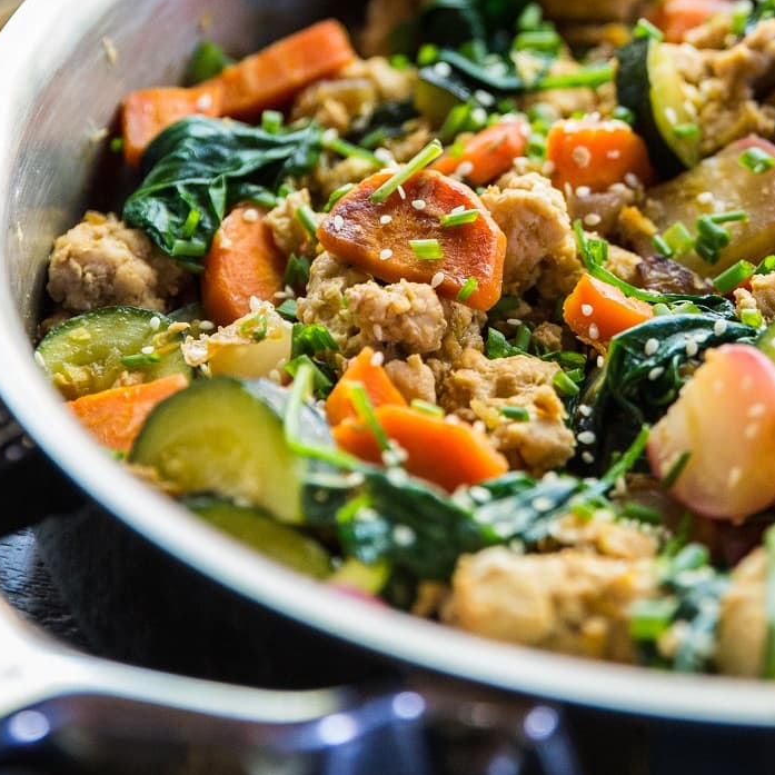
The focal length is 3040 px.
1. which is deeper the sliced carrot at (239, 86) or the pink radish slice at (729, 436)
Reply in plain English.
The sliced carrot, by depth.
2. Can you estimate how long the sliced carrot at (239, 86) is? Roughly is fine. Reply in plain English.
It's about 5 centimetres long.
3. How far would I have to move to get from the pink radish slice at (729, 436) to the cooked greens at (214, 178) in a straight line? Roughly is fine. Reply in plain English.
~13 centimetres
